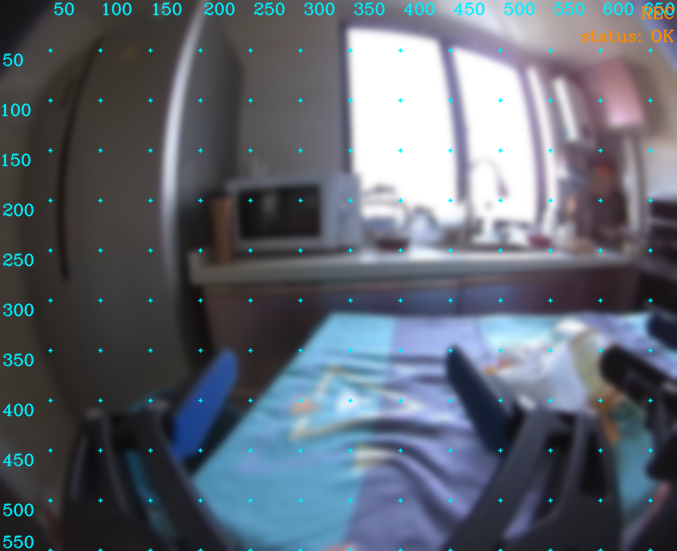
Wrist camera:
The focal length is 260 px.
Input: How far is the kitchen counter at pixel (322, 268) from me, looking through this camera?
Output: Roughly 64.9 centimetres
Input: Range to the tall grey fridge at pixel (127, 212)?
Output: Roughly 48.0 centimetres
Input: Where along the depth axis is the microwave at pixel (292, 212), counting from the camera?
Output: Roughly 79.4 centimetres
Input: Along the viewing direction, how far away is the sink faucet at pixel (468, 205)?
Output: Roughly 113.9 centimetres
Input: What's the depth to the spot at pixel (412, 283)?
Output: Roughly 67.5 centimetres
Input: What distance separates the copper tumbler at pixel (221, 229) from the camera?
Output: Roughly 66.1 centimetres
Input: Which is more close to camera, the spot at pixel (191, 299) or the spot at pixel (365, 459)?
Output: The spot at pixel (365, 459)
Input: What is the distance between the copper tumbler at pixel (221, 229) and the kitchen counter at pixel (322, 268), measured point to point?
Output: Roughly 30.3 centimetres
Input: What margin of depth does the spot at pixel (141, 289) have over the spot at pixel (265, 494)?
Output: Roughly 38.0 centimetres
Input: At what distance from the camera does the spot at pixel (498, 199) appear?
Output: Roughly 123.9 centimetres
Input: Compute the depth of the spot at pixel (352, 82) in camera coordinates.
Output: Roughly 115.7 centimetres
